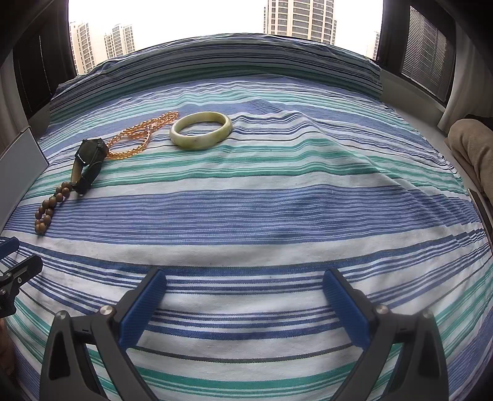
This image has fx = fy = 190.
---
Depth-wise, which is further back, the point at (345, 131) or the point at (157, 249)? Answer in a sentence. Of the point at (345, 131) and the point at (157, 249), the camera is farther from the point at (345, 131).
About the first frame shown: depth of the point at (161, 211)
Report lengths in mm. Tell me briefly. The point at (161, 211) is at a depth of 144 mm.
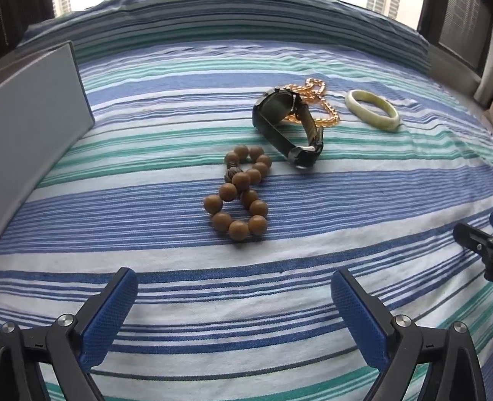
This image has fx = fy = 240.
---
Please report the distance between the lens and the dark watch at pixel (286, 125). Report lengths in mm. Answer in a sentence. The distance from the camera to the dark watch at pixel (286, 125) comes out to 216 mm.
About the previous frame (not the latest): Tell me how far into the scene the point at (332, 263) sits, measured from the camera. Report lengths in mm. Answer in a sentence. The picture puts the point at (332, 263) at a depth of 117 mm.
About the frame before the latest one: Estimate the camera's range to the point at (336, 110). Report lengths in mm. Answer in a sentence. Looking through the camera, the point at (336, 110) is about 281 mm away.
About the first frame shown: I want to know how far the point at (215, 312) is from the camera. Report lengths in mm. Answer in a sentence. The point at (215, 312) lies at roughly 100 mm from the camera.
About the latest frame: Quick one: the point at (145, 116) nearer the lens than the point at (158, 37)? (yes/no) Yes
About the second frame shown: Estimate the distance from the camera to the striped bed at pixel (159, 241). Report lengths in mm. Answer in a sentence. Measured from the camera, the striped bed at pixel (159, 241) is 133 mm away.
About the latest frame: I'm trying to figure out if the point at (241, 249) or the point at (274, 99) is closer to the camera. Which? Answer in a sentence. Depth-wise, of the point at (241, 249) and the point at (274, 99), the nearer is the point at (241, 249).
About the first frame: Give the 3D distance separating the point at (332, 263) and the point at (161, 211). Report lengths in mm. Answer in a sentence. In the real scene, the point at (332, 263) and the point at (161, 211) are separated by 136 mm, point to point.
